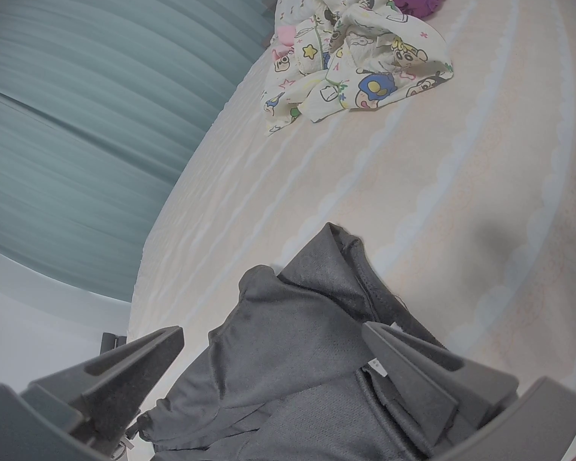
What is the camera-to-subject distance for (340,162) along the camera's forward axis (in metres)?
0.20

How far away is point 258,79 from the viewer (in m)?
0.65

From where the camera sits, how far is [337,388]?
10.9 cm

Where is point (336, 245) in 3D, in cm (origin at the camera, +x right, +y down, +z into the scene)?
(4.0, 1.2, 16.0)

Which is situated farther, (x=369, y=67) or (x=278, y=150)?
(x=278, y=150)

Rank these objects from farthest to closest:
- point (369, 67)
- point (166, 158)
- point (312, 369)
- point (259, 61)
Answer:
1. point (166, 158)
2. point (259, 61)
3. point (369, 67)
4. point (312, 369)

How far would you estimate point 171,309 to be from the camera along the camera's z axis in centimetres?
38.7

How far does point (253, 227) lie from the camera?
271 millimetres

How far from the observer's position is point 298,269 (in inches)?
6.80

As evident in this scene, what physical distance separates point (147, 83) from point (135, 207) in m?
0.99

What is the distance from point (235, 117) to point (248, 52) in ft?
3.22

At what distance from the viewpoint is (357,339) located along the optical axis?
0.11 meters

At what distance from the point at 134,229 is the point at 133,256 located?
0.35 meters

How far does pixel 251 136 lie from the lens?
0.41m

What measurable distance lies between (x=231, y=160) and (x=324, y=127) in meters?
0.27

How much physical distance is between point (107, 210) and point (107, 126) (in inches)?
28.32

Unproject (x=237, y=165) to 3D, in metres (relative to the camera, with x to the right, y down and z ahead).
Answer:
(-0.110, -0.144, 0.409)

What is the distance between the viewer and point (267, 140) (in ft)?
1.14

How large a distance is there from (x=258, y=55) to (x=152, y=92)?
2.637ft

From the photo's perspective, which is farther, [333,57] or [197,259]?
[197,259]

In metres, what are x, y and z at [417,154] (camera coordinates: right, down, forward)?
(0.111, -0.064, 0.146)

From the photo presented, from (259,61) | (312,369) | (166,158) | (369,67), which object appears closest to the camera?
(312,369)

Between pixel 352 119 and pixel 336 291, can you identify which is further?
pixel 352 119
